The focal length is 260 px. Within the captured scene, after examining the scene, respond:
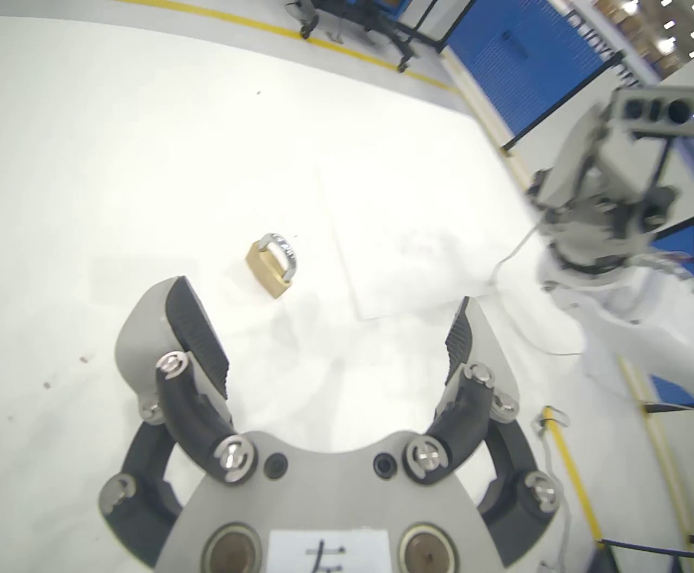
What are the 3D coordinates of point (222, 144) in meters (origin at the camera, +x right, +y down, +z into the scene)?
(-0.116, -0.144, 0.256)

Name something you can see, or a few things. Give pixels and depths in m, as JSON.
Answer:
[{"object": "small brass padlock", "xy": [268, 267], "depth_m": 0.210}]

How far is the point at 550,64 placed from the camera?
83.45 inches

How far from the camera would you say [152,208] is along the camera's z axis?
20.7 centimetres

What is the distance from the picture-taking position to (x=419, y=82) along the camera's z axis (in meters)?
2.22

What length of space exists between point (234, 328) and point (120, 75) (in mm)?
268

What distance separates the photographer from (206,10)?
1271 millimetres

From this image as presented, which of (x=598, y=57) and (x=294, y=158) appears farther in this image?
(x=598, y=57)

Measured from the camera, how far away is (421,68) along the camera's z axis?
2364mm

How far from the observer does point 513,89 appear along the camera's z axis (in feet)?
7.92

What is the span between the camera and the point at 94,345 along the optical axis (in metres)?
0.16

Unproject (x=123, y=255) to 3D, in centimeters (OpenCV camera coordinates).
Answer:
(-16.0, -2.3, 18.7)

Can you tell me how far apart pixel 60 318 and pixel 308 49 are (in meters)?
2.09

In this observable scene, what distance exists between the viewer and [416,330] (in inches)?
11.97

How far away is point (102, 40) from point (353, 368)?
0.41 m

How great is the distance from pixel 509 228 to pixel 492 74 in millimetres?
3142

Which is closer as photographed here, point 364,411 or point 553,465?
point 364,411
